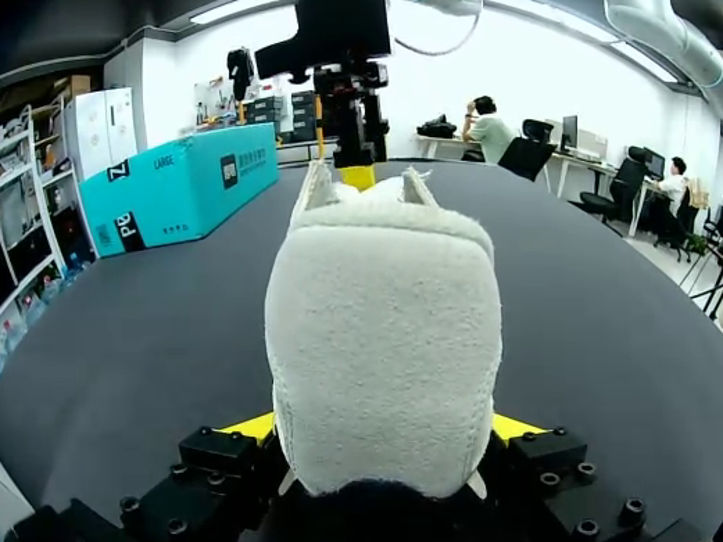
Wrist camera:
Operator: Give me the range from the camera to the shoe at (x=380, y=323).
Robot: 5.8 cm
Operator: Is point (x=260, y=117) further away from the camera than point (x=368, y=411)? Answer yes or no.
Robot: Yes
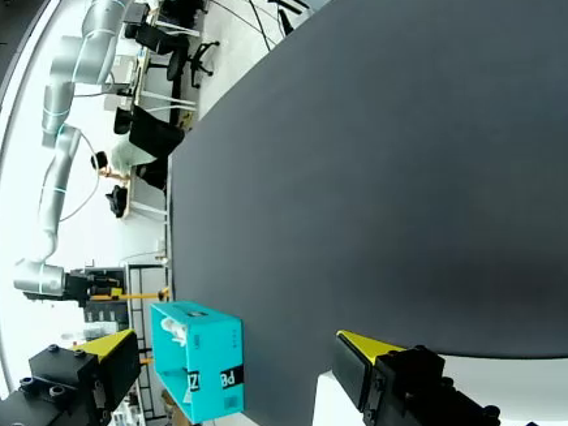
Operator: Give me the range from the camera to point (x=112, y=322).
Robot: 243.5 cm
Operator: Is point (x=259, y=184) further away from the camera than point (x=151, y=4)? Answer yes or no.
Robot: No
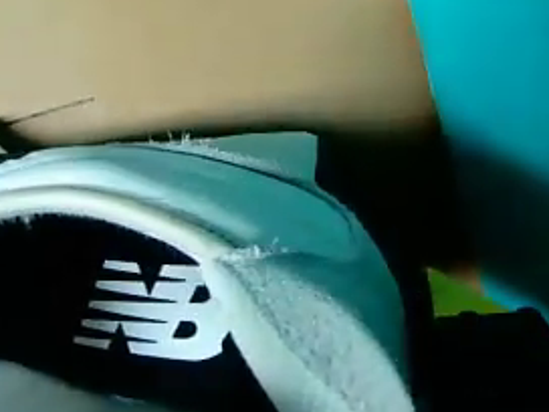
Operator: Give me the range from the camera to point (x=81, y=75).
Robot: 16.3 cm
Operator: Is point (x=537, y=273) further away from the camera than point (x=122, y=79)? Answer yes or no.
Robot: No
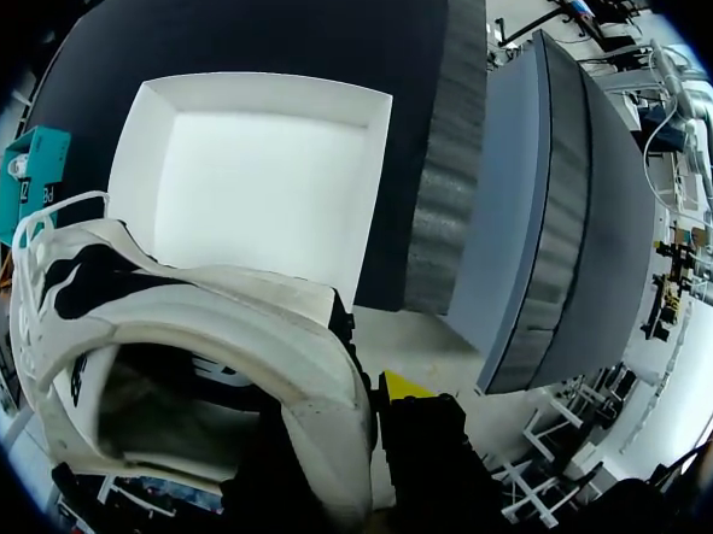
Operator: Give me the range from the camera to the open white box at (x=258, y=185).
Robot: 39.1 cm
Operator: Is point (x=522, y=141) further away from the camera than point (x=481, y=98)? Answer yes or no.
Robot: Yes
